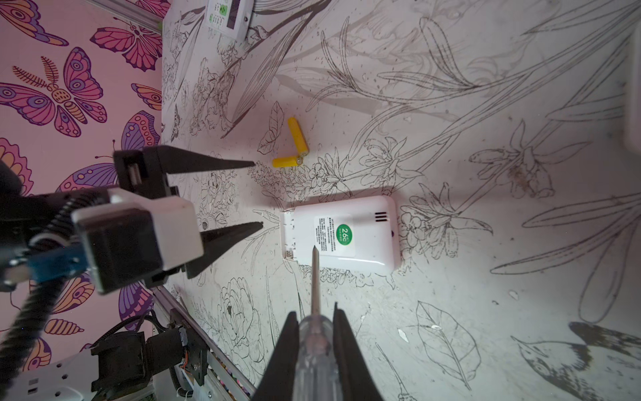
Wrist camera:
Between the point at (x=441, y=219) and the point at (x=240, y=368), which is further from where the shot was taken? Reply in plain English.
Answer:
That would be the point at (x=240, y=368).
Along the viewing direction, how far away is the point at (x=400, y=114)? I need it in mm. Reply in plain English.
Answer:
Depth: 168 mm.
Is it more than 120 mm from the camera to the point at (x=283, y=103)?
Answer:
Yes
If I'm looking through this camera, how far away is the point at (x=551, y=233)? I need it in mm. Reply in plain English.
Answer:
The point at (x=551, y=233) sits about 114 mm away.
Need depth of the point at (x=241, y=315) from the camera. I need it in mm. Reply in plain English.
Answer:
Estimated at 329 mm.
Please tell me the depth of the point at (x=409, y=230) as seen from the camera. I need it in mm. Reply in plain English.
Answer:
Approximately 164 mm.
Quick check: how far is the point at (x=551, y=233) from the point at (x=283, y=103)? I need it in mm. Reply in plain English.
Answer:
It comes to 246 mm.
